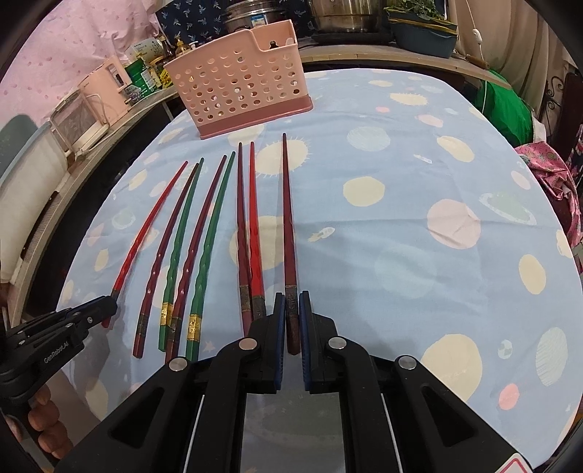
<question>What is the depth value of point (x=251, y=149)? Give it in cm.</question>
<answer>24.7</answer>
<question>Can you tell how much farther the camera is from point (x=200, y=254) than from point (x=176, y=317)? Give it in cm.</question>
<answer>3.3</answer>
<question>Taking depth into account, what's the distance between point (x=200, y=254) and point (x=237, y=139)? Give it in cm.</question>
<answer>17.5</answer>
